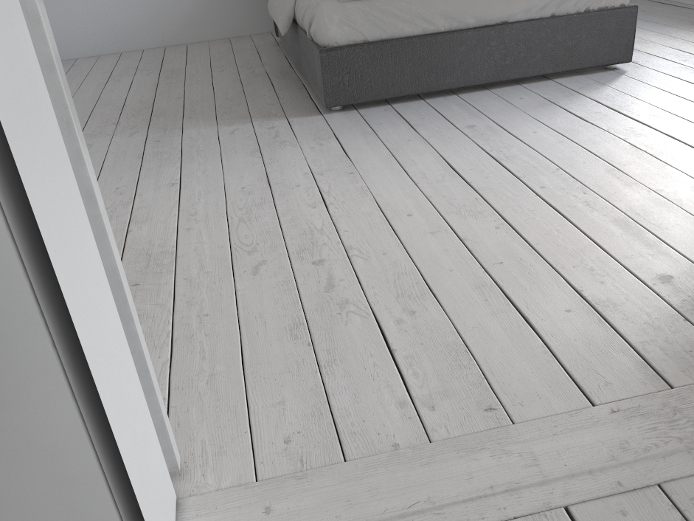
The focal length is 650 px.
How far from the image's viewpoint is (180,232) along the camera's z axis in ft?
7.29

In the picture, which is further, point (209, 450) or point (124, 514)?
point (209, 450)

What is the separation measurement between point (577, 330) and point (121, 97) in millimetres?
3276

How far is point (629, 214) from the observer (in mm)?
2037

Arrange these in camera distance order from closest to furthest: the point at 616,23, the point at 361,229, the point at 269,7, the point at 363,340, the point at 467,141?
the point at 363,340
the point at 361,229
the point at 467,141
the point at 616,23
the point at 269,7

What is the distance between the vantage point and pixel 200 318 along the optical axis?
1.74 metres

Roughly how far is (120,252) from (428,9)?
1872mm

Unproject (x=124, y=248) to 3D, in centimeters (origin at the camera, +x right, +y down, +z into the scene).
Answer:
(-74, -4, 218)

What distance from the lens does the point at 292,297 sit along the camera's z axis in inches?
70.6

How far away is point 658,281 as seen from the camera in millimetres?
1697

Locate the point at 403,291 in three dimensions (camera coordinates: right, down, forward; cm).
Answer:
(15, 8, 177)

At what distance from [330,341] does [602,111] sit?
1962mm

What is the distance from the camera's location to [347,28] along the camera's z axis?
10.1 feet

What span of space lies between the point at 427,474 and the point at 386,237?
0.96m

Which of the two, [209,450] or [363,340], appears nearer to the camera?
[209,450]

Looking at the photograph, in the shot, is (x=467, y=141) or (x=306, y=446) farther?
(x=467, y=141)

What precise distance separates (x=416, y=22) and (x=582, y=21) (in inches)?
34.3

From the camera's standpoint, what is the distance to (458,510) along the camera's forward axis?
1.13 meters

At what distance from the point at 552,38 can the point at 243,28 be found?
9.56 ft

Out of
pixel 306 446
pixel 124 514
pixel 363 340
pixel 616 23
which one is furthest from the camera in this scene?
pixel 616 23

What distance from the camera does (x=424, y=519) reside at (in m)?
1.13

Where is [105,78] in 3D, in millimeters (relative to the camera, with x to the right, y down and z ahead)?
(-1647, -1242, 4464)

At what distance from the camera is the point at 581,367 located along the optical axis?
56.5 inches
